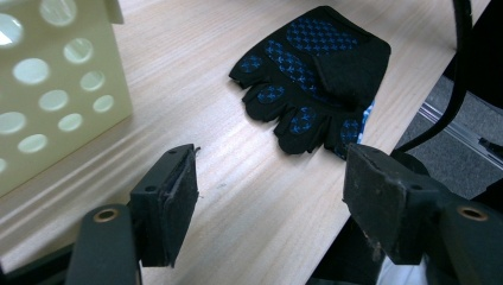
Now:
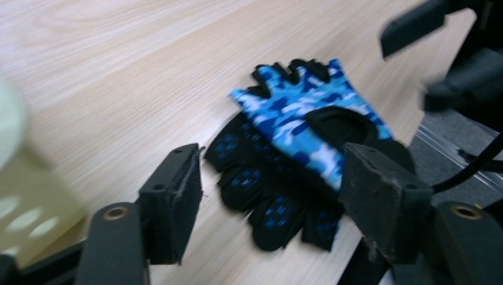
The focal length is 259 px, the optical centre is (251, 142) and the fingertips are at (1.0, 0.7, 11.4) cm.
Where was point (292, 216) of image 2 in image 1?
[317, 123]
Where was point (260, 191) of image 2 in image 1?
[285, 103]
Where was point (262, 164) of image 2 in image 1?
[286, 81]
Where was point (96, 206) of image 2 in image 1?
[140, 109]
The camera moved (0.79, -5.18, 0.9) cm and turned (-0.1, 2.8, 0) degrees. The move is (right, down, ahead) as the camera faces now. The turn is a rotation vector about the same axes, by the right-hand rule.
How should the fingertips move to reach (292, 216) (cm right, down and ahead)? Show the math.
Same point in image 1: (317, 123)
Lens distortion: small
Corrected for the turn = (317, 123) rotated by (0.1, -2.8, 0) degrees = (304, 123)
Shift in y = 123 − 216 = -93 px
Pixels from centre = 123 − 142 = -19 px
Depth = (focal length × move down − pixels from centre × move ahead) / shift = (259 × (-5.18) − (-19) × 0.9) / (-93) = (-1341.62 − (-17.1)) / (-93) = -1324.52 / (-93) = 14.2 cm
Right of the camera = (x − centre x) × depth / focal length = (292 − 251) × 14.2 / 259 = 2.2 cm
Down from the camera = (y − centre y) × depth / focal length = (216 − 142) × 14.2 / 259 = 4.1 cm
Offset = (right, down, depth) − fingertips = (2.2, 4.1, 14.2) − (1.0, 0.7, 11.4) = (1.2, 3.4, 2.8) cm
Would the fingertips close on that exact spot? no
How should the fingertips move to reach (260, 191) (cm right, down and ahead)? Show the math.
Same point in image 1: (285, 103)
Lens distortion: small
Corrected for the turn = (285, 103) rotated by (0.1, -2.8, 0) degrees = (272, 103)
Shift in y = 103 − 191 = -88 px
Pixels from centre = 103 − 142 = -39 px
Depth = (focal length × move down − pixels from centre × move ahead) / shift = (259 × (-5.18) − (-39) × 0.9) / (-88) = (-1341.62 − (-35.1)) / (-88) = -1306.52 / (-88) = 14.8 cm
Right of the camera = (x − centre x) × depth / focal length = (260 − 251) × 14.8 / 259 = 0.5 cm
Down from the camera = (y − centre y) × depth / focal length = (191 − 142) × 14.8 / 259 = 2.8 cm
Offset = (right, down, depth) − fingertips = (0.5, 2.8, 14.8) − (1.0, 0.7, 11.4) = (-0.5, 2.1, 3.4) cm
Would the fingertips close on that exact spot? no
